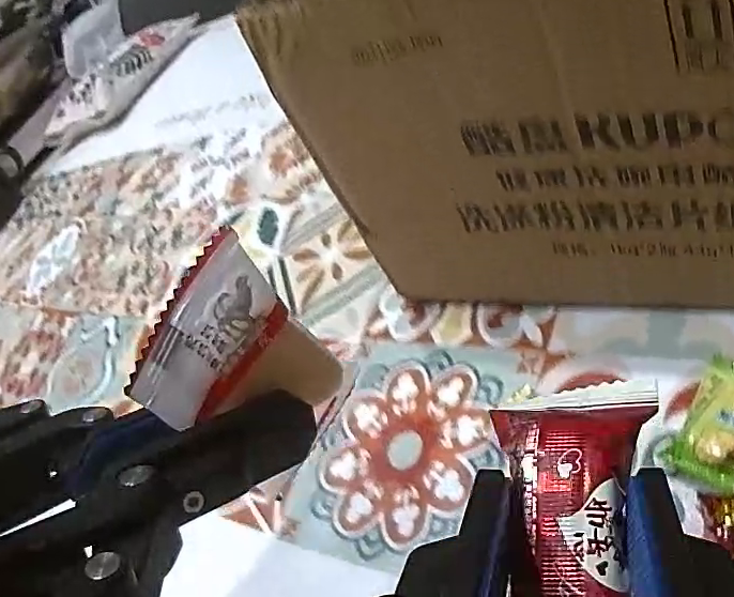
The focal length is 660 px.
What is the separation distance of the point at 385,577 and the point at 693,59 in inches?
7.71

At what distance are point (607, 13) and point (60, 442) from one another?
16.9 centimetres

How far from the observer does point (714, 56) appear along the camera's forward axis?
0.458 feet

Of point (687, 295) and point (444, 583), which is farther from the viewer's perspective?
point (687, 295)

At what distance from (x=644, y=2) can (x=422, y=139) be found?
89mm

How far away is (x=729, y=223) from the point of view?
181mm

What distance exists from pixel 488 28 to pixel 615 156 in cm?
5.4

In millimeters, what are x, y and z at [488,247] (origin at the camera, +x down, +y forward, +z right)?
(-19, 243, 45)

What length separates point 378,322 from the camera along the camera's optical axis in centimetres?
30.7

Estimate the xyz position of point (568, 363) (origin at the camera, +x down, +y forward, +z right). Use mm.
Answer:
(25, 242, 76)

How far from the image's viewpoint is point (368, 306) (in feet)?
1.04

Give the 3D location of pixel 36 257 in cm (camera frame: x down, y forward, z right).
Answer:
(-4.1, 61.5, -34.4)

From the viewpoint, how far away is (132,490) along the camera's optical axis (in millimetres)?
114

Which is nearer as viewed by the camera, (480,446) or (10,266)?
(480,446)

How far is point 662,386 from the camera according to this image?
0.21 m

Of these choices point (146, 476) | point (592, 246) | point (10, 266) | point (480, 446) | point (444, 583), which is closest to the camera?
point (444, 583)

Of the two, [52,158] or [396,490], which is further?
[52,158]

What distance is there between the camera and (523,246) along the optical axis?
233mm

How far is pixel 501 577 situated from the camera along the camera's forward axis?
0.294 ft

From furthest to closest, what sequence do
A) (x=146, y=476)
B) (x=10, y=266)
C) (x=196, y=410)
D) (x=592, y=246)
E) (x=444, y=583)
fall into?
1. (x=10, y=266)
2. (x=592, y=246)
3. (x=196, y=410)
4. (x=146, y=476)
5. (x=444, y=583)

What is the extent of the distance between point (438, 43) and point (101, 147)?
0.66 meters

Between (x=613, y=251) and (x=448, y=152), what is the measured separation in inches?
2.63

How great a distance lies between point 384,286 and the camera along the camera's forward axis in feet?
1.06
